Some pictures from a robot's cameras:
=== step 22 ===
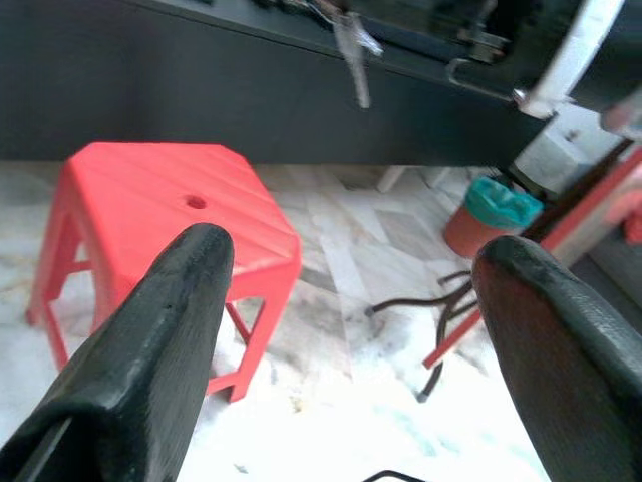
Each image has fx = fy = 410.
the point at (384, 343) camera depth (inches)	44.7
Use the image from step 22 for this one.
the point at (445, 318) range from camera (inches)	41.3
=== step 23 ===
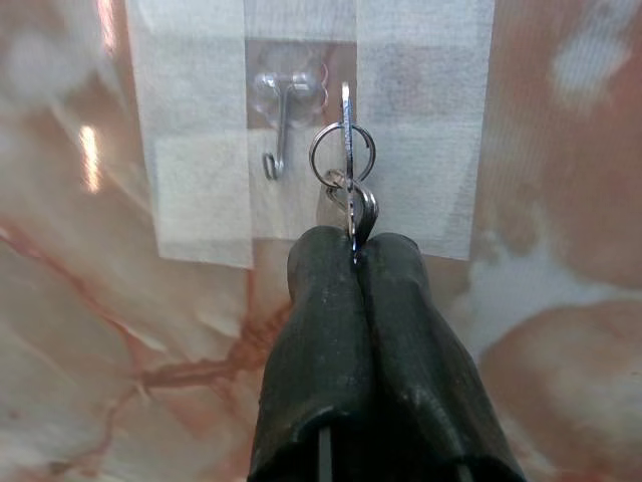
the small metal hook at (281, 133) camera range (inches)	4.5
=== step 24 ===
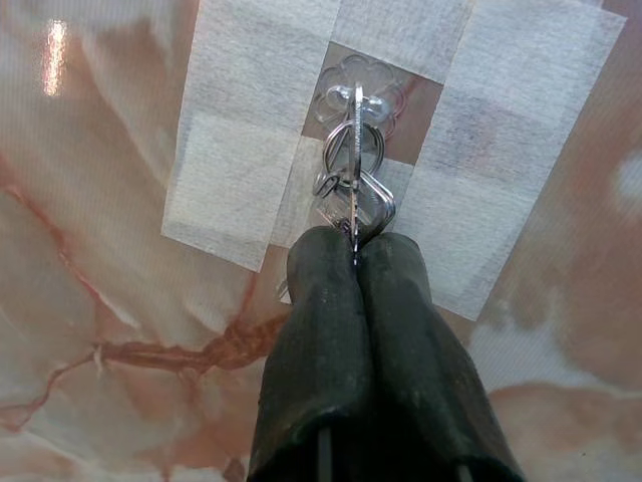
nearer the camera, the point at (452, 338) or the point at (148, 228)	point at (452, 338)
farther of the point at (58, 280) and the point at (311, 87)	point at (58, 280)
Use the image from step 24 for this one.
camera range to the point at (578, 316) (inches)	4.6
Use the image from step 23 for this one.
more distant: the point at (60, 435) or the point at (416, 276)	point at (60, 435)
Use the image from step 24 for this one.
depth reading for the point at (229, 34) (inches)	3.9
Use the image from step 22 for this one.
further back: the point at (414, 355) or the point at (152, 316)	point at (414, 355)
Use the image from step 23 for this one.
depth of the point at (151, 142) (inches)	4.7
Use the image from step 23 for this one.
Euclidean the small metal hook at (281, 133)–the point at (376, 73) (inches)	1.2
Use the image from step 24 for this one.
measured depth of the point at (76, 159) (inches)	4.6
